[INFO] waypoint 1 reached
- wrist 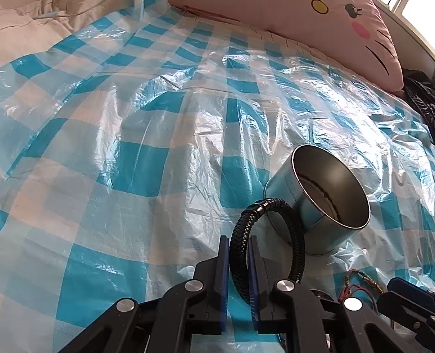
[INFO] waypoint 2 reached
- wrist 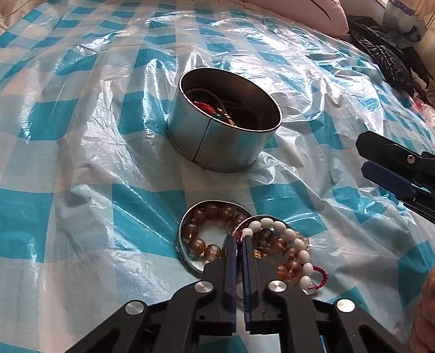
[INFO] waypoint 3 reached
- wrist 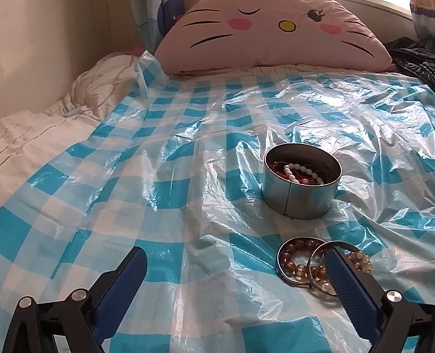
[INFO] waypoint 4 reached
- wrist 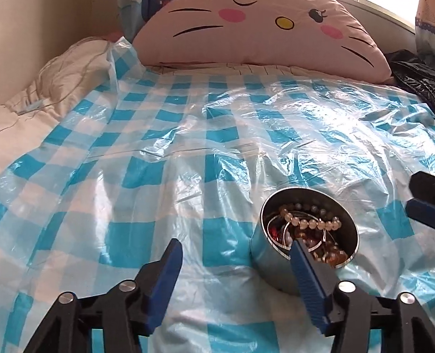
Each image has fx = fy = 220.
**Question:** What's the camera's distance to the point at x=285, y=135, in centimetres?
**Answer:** 38.6

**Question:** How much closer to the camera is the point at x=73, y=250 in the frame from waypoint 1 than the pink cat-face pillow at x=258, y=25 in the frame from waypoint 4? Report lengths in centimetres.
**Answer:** 55.4

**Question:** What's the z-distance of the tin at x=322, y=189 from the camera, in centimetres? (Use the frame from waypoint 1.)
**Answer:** 22.7

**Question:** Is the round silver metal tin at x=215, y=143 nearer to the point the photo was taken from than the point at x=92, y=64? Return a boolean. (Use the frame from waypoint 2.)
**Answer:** True

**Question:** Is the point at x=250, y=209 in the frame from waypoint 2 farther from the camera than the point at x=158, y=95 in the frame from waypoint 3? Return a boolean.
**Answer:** False

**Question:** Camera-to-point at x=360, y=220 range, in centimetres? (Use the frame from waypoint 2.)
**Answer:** 18.3

